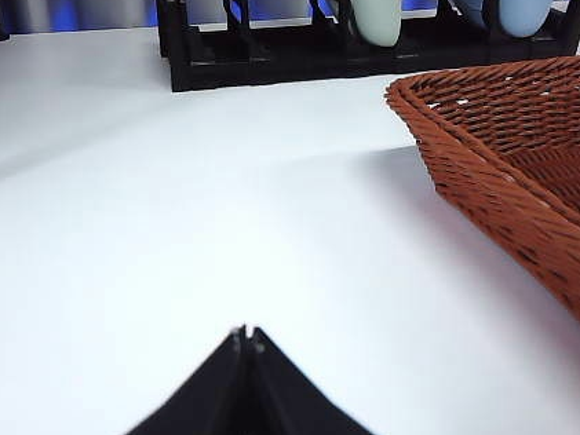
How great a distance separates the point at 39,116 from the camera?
1.622 feet

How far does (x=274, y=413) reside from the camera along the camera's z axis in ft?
0.302

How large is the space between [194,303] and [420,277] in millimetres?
119

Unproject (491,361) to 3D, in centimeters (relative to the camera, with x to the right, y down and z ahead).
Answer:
(8.9, 6.4, 28.5)

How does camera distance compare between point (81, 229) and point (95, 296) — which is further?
point (81, 229)

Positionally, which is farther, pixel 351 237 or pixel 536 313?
pixel 351 237

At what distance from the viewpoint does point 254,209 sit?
1.265 ft

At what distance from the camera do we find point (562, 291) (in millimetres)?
307

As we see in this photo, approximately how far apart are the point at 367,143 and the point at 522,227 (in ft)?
0.575

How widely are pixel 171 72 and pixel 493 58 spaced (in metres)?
0.308

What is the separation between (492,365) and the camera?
0.283 meters

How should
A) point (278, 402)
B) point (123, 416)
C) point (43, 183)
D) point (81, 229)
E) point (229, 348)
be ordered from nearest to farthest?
point (278, 402) < point (229, 348) < point (123, 416) < point (81, 229) < point (43, 183)

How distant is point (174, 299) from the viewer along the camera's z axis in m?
0.310

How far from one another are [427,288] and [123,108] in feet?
1.012

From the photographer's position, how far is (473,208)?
0.367 m

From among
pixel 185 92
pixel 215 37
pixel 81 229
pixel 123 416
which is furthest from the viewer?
pixel 215 37

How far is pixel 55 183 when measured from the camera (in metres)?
0.404

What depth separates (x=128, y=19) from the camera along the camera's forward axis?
726mm

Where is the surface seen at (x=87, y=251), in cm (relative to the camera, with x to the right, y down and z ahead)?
(-11.3, 1.9, 34.2)

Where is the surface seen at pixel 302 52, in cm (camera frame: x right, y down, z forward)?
(1.1, -15.3, 58.5)

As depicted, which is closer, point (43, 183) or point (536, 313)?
point (536, 313)

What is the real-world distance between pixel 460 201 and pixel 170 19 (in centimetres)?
29.3

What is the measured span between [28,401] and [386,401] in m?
0.148
